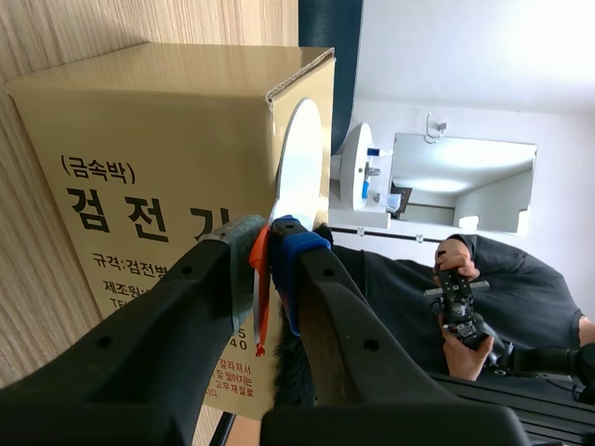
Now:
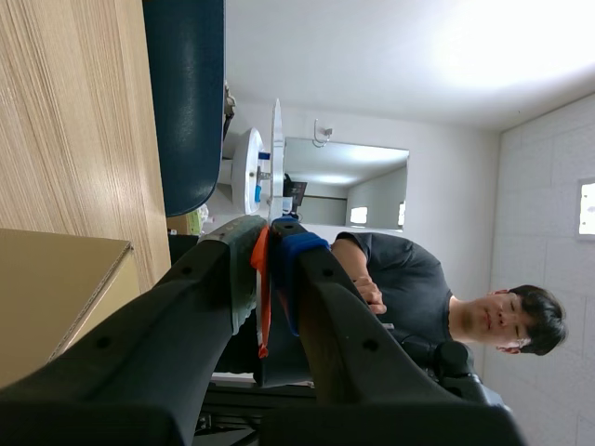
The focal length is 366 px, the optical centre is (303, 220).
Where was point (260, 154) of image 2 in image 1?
[369, 150]
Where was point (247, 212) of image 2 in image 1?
[354, 208]
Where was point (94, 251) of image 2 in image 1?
[300, 50]
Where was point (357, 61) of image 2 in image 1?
[480, 45]
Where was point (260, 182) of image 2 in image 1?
[368, 178]
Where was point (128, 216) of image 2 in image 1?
hidden
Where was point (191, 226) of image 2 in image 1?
hidden
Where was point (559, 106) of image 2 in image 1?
out of view
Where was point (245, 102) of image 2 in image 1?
[356, 99]
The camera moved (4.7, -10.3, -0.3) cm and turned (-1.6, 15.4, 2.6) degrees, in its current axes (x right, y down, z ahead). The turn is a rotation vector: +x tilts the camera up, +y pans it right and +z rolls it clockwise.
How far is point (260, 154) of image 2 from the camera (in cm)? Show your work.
Same point in image 1: (369, 150)
Lens distortion: small
With the camera's turn undone = (369, 150) rotated by (1.6, -15.4, -2.6) degrees = (266, 139)
Parallax in y = 139 - 154 = -15 px
Pixels from centre = 139 - 220 = -81 px
Depth = (focal length × move down - pixels from centre × move ahead) / parallax = (366 × (-10.3) - (-81) × (-0.3)) / (-15) = (-3769.8 - 24.3) / (-15) = -3794.1 / (-15) = 252.9 cm
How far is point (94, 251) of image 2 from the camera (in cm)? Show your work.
Same point in image 1: (300, 50)
Lens distortion: small
With the camera's turn undone = (300, 50) rotated by (1.6, -15.4, -2.6) degrees = (190, 32)
Parallax in y = 32 - 251 = -219 px
Pixels from centre = 32 - 220 = -188 px
Depth = (focal length × move down - pixels from centre × move ahead) / parallax = (366 × (-10.3) - (-188) × (-0.3)) / (-219) = (-3769.8 - 56.4) / (-219) = -3826.2 / (-219) = 17.5 cm
